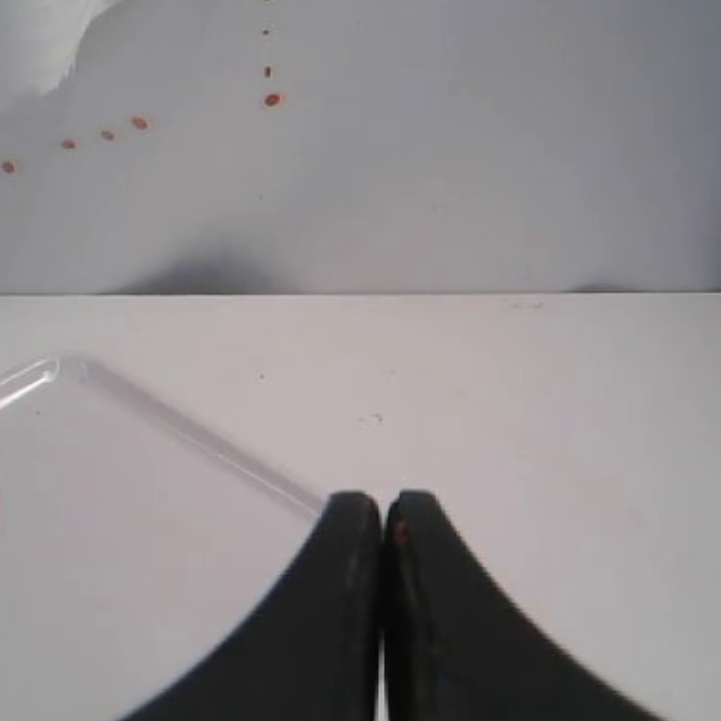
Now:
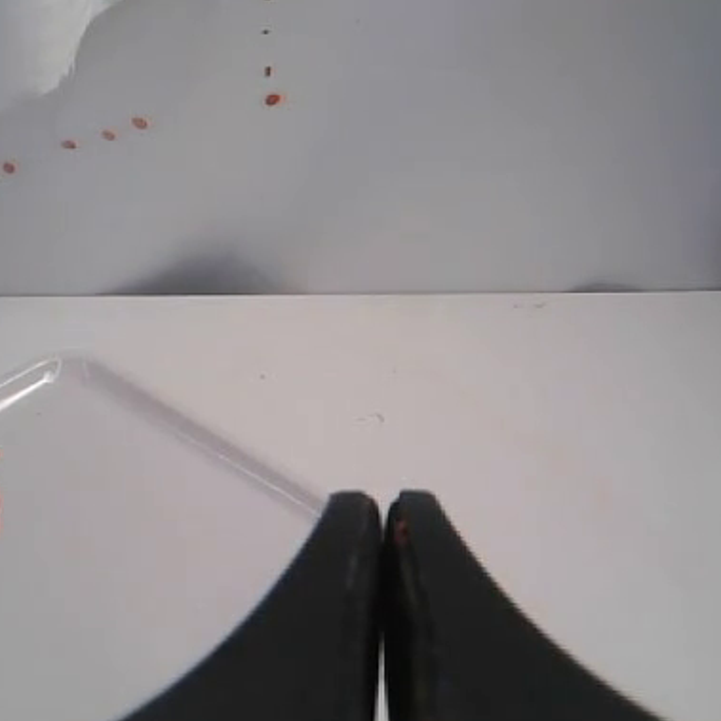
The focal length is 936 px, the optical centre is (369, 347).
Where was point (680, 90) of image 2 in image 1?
[679, 92]
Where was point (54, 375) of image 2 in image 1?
[53, 374]
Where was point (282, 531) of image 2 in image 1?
[281, 531]
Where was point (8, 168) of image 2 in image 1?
[7, 167]
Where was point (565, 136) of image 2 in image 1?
[565, 137]
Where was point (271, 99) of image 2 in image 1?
[270, 100]
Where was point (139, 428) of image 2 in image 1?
[138, 428]
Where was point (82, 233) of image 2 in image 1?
[81, 232]
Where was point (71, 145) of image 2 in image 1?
[70, 145]
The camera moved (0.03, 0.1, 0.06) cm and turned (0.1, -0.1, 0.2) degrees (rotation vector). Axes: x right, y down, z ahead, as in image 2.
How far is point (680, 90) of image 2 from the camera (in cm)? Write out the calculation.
In image 1: (679, 92)
Lens distortion: small
Without the rotation = (679, 92) rotated by (-0.1, 0.1, -0.2) degrees = (680, 93)
Parallax in y = 93 - 90 = 3 px, too small to triangulate
Estimated depth: about 61.7 cm
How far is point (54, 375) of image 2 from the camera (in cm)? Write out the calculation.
In image 1: (53, 374)
Lens distortion: small
Without the rotation = (53, 374) rotated by (-0.1, 0.1, -0.2) degrees = (55, 377)
Parallax in y = 377 - 375 = 2 px, too small to triangulate
Estimated depth: about 60.4 cm
